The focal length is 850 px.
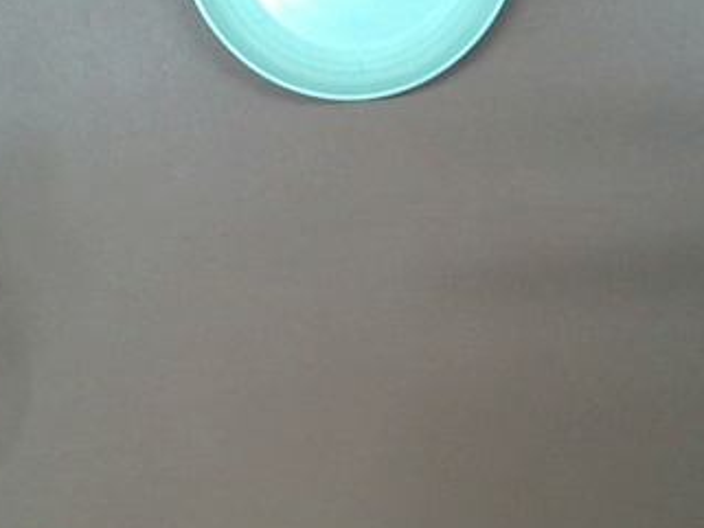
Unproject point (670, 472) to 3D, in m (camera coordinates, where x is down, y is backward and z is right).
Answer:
(0.146, -0.588, 0.222)

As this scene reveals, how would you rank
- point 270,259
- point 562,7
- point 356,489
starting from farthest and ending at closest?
1. point 356,489
2. point 270,259
3. point 562,7

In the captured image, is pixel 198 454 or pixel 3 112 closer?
pixel 3 112

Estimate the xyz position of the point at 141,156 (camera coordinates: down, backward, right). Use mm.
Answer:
(-68, -545, -134)

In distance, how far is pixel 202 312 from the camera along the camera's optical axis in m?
0.568

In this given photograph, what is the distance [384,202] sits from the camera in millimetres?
548

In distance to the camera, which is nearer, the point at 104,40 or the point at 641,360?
the point at 104,40

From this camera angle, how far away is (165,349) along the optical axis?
1.885ft

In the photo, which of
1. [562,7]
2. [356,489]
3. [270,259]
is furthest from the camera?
[356,489]

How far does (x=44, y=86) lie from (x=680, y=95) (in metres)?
0.398

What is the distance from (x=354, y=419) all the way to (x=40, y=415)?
8.57 inches

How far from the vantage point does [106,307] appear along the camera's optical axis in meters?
0.569

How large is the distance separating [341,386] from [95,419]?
0.566 feet

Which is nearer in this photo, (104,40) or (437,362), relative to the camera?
(104,40)

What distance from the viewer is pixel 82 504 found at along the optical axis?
604 millimetres

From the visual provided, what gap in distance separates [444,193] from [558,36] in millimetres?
119

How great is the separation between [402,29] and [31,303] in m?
0.302

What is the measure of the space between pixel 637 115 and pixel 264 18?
9.38 inches

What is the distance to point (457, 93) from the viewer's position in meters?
0.531

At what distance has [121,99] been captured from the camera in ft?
1.761

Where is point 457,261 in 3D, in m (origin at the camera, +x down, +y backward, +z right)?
(-0.001, -0.556, 0.069)

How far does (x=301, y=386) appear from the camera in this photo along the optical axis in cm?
57.9

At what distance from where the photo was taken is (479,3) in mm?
503
